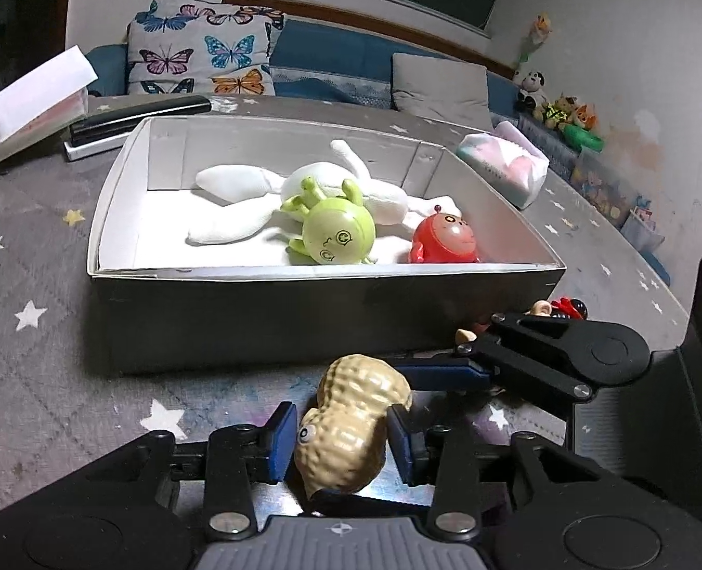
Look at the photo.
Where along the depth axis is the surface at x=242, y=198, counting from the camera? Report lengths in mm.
About 295 millimetres.
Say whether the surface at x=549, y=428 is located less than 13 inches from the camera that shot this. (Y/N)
Y.
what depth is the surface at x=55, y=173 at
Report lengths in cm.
Around 29.1 centimetres.
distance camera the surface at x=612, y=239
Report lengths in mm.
571 millimetres, roughly.
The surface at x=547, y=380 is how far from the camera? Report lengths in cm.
The camera is 14.7 centimetres from the surface at x=547, y=380.
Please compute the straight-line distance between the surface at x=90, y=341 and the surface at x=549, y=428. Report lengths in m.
It comes to 0.300 metres.
